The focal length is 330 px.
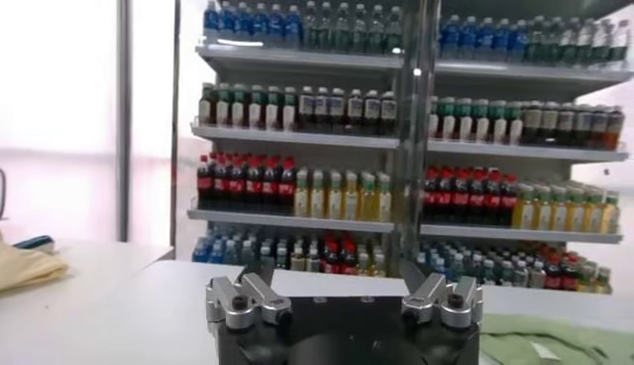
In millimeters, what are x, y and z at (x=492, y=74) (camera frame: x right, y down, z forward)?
(757, -486, 1399)

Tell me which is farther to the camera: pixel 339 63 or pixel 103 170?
pixel 103 170

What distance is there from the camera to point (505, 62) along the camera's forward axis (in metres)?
1.42

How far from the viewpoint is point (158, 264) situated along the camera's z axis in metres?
0.58

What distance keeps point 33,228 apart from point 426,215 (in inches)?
94.31

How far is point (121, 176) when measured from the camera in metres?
2.04

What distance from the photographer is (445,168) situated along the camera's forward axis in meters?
1.53

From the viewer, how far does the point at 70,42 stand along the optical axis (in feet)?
6.36

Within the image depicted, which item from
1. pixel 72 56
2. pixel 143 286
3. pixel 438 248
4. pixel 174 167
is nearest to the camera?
pixel 143 286

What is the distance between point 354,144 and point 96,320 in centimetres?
112.4

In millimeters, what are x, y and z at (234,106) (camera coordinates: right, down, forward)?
(-354, -345, 1392)

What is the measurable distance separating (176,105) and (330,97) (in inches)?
24.62

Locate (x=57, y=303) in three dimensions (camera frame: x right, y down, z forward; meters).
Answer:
(-0.342, 0.152, 0.427)

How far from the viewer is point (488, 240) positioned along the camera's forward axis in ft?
5.33

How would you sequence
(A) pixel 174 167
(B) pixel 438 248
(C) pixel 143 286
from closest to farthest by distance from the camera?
(C) pixel 143 286
(A) pixel 174 167
(B) pixel 438 248

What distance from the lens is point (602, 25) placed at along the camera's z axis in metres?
1.40

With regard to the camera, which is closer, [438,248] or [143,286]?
[143,286]

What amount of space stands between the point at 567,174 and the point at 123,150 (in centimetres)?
255.8

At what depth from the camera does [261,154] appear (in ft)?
5.56

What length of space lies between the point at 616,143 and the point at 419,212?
0.95 meters

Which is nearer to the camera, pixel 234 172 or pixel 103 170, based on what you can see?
pixel 234 172

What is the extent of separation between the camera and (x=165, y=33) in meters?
1.99

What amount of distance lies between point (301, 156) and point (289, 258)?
0.53 metres
